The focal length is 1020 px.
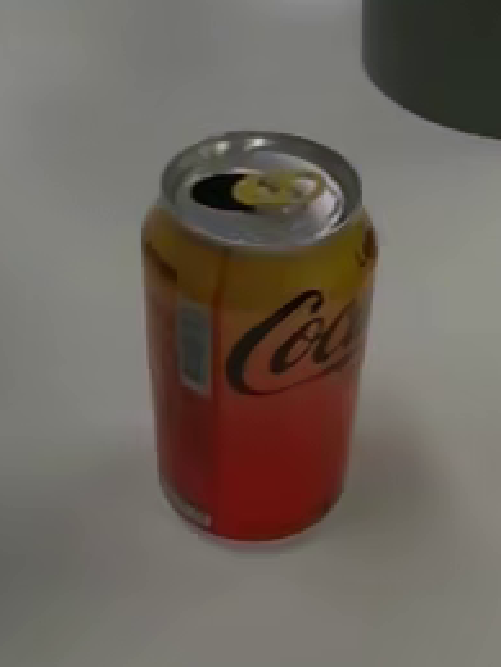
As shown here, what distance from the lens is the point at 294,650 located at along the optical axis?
30.6cm

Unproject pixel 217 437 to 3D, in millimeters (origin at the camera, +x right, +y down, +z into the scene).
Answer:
(-10, 31, 298)

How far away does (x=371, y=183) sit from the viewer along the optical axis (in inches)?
20.08

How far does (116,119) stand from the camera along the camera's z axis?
0.54 metres

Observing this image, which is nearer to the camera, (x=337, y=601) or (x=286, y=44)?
(x=337, y=601)

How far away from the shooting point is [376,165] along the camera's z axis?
0.52 meters

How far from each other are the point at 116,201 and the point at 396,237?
131 millimetres

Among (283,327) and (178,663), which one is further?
(178,663)

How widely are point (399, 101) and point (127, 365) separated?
25.3 centimetres

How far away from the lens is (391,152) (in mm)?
531

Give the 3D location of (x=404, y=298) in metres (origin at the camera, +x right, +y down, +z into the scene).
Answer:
(0.067, -0.014, 0.441)

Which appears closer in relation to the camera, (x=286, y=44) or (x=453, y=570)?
(x=453, y=570)

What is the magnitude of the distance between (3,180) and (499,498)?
0.906ft

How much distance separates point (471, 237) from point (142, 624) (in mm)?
256

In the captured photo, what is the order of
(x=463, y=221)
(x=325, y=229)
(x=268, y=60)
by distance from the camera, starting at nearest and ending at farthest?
(x=325, y=229) → (x=463, y=221) → (x=268, y=60)

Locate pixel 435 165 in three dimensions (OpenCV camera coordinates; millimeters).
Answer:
(94, -85, 524)

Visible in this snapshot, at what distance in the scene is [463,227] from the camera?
0.48 metres

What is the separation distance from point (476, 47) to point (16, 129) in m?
0.23

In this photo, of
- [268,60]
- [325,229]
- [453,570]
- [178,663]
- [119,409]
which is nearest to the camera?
[325,229]

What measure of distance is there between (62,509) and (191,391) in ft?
0.28

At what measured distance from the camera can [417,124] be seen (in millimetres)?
555

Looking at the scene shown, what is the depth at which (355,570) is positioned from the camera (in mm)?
330

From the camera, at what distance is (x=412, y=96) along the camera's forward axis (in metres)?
0.56
